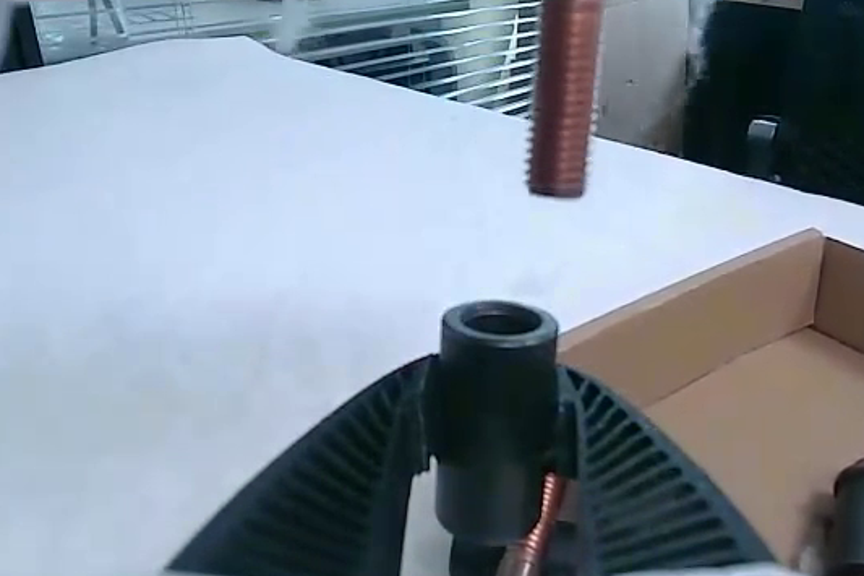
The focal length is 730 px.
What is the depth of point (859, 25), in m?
0.694
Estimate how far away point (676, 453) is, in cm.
10.5
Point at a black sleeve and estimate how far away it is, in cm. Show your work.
Position in the image: (496, 344)
Endpoints: (491, 300), (491, 545)
Apparent span = 545 - 300 = 245 px
True span: about 4.3 cm
Depth = focal length * true span / apparent span = 730 * 4.3 / 245 = 12.8 cm
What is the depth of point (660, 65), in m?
1.250
